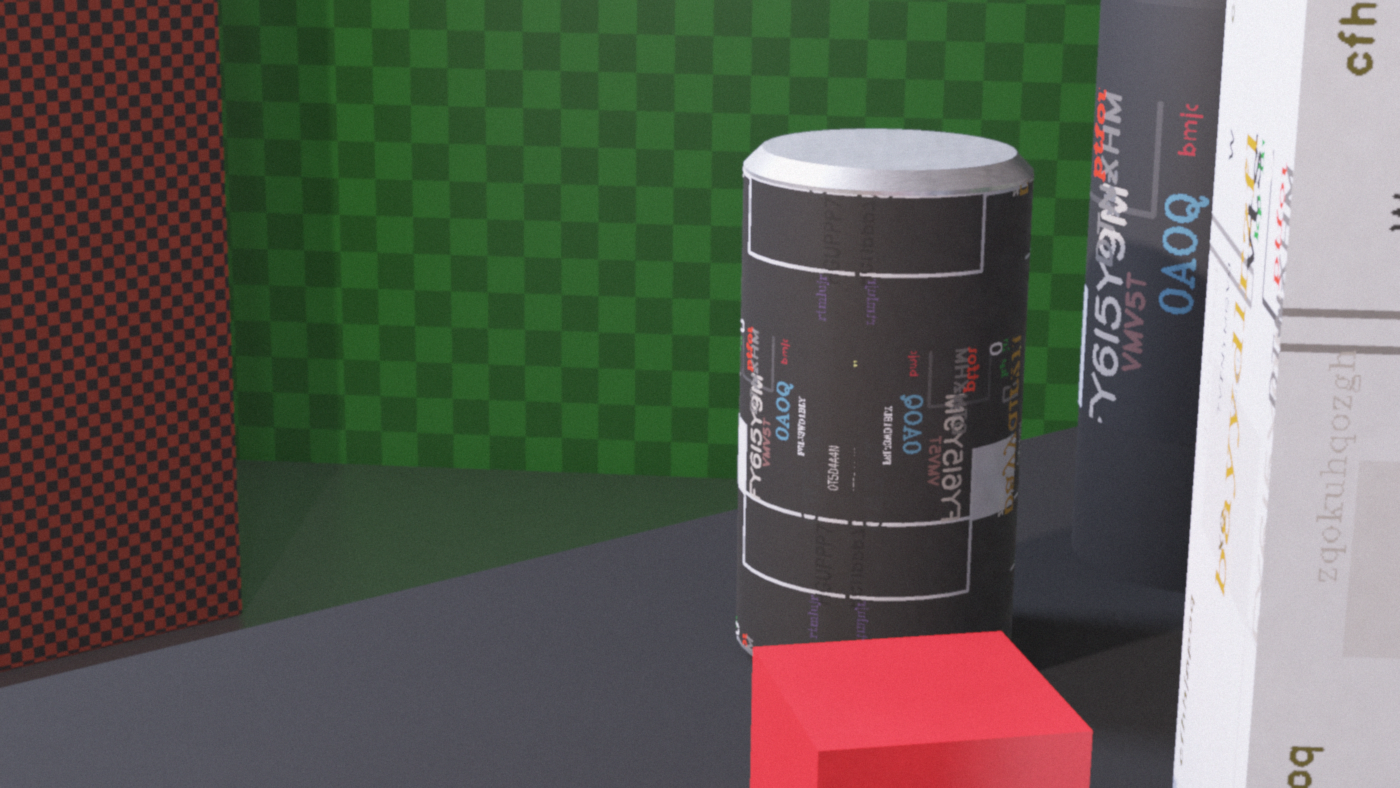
[request] hey which is further back, the can at (880, 385) or pixel (186, 483)
[reply] pixel (186, 483)
[request] I'm checking: pixel (364, 489) further than 8 meters from the camera?
[reply] nope
[request] Now find how far the can at (880, 385) is from pixel (753, 94).
[reply] ~3.20 meters
